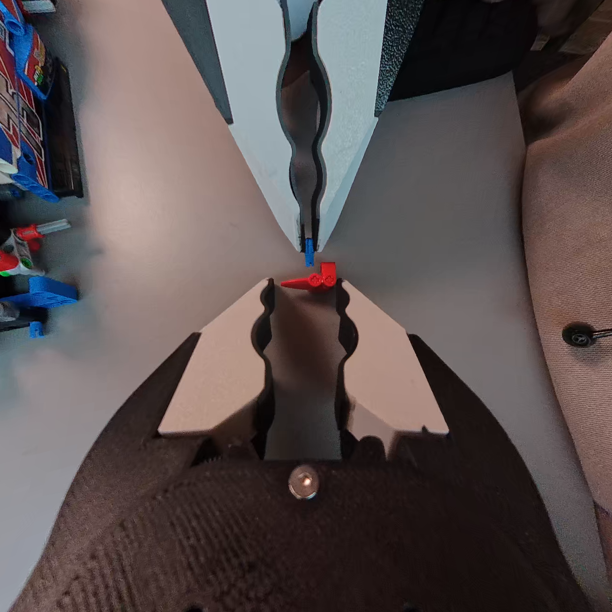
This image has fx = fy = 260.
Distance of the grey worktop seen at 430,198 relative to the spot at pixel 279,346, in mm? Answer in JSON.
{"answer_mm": 143}

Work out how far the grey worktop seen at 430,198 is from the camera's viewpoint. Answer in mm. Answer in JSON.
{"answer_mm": 177}

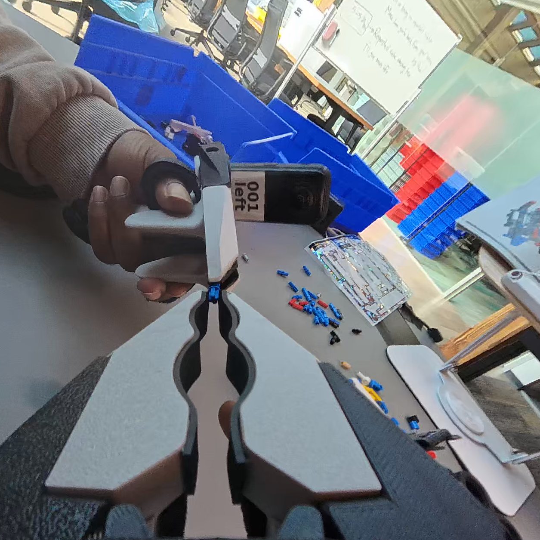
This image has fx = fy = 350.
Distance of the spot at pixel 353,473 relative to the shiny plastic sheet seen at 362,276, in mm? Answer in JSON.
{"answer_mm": 557}

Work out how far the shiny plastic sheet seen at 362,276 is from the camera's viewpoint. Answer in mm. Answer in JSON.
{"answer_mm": 606}

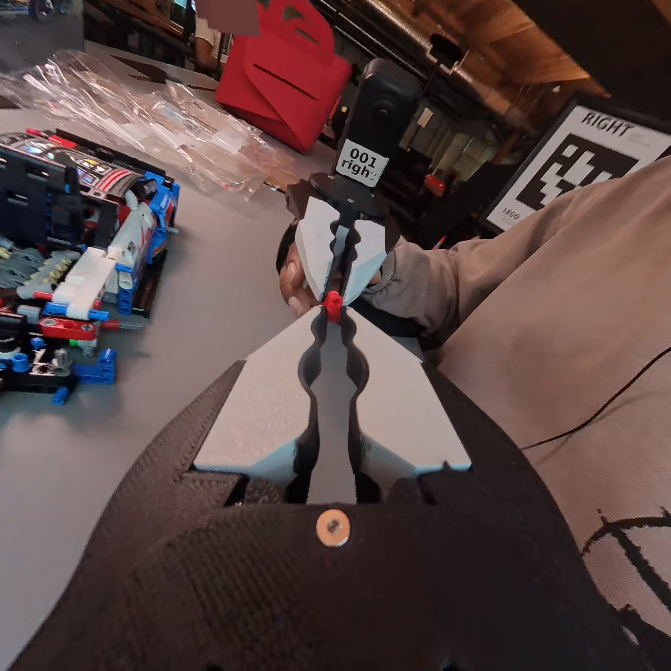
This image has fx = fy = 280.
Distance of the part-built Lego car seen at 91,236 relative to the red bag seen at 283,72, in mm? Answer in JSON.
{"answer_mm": 873}

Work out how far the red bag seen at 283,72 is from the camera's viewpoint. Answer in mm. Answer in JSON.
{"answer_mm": 767}

